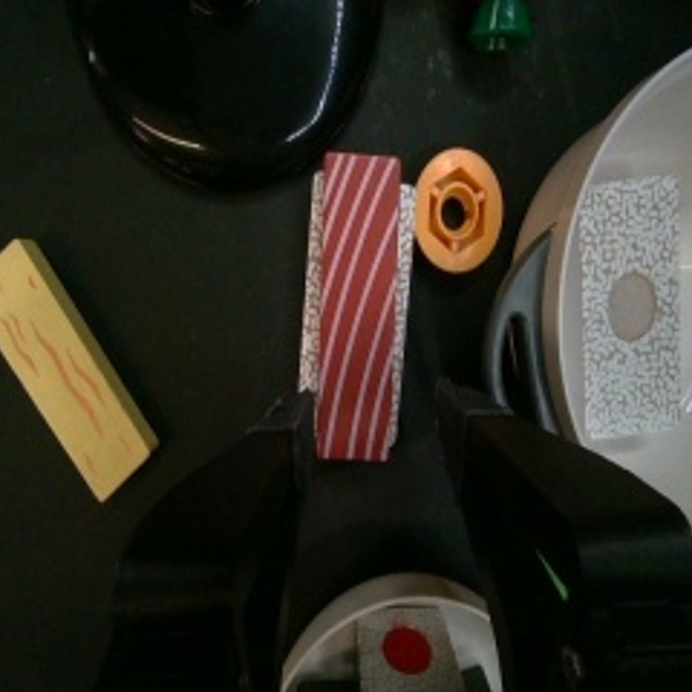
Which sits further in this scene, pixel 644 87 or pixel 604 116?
pixel 604 116

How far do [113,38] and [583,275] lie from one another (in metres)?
0.179

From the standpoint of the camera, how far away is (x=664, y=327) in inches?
6.36

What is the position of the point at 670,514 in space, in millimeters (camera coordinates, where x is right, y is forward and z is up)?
(53, 72, -21)

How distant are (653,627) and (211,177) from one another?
162mm

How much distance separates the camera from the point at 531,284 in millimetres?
132

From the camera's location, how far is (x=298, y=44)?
16.4 centimetres

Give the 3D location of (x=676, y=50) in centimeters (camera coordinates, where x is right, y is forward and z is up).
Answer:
(13.1, 17.8, 8.8)

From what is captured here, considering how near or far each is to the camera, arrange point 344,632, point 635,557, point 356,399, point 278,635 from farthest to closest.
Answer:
point 344,632
point 356,399
point 278,635
point 635,557

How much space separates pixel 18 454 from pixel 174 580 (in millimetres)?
148

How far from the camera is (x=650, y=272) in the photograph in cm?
16.0

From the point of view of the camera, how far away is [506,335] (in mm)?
139

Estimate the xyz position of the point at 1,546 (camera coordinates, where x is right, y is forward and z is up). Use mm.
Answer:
(-137, 179, -60)

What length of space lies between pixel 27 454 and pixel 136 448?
0.156ft

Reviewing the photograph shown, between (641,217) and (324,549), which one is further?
(324,549)

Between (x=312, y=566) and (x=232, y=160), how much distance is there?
0.125 metres

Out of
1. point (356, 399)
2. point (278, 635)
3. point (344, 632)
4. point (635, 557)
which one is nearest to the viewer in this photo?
point (635, 557)

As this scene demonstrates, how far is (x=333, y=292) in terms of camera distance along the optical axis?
0.152m

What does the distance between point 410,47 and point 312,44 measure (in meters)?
0.039

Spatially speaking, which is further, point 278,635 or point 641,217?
point 641,217

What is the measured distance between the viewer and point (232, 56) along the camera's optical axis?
16.3 centimetres

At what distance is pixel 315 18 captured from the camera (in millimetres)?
163

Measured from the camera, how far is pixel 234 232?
177 millimetres
